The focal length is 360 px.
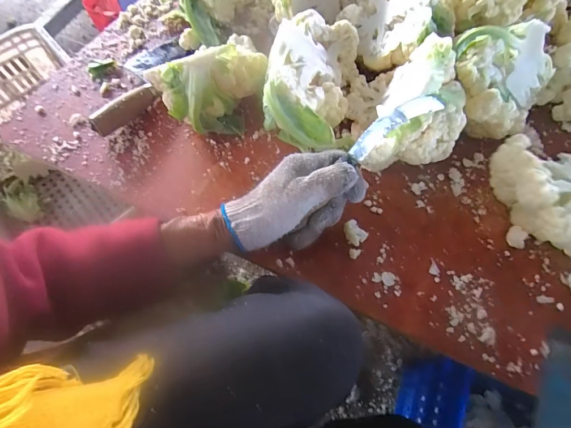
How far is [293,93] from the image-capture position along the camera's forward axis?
361 mm

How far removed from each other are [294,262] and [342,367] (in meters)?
0.135

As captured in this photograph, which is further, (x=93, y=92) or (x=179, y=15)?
(x=179, y=15)

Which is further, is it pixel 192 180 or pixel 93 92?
pixel 93 92

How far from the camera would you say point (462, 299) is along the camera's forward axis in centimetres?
35.4

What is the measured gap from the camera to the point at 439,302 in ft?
1.158

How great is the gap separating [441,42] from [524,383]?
33.1 centimetres

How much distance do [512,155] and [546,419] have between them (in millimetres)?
237

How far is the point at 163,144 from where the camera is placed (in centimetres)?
45.8

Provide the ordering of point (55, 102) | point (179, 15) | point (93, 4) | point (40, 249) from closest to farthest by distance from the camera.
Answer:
point (40, 249) < point (55, 102) < point (179, 15) < point (93, 4)

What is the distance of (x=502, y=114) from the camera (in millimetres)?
374

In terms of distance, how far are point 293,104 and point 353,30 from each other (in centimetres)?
14.2

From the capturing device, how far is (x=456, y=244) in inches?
14.98

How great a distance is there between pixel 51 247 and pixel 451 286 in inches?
14.91

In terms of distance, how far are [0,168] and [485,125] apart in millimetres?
1007

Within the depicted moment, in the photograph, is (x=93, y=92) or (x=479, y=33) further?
(x=93, y=92)

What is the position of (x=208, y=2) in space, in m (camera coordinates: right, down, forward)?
(-0.108, -0.295, 0.502)

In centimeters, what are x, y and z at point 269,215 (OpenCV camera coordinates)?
(-1.4, 0.1, 32.4)

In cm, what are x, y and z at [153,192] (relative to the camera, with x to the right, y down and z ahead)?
(-15.4, -2.6, 42.1)

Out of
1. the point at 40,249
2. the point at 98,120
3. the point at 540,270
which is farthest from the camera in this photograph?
the point at 98,120

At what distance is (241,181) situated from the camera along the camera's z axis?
427 mm

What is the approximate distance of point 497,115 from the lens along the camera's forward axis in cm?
37.6

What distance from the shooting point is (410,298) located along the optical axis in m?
0.355
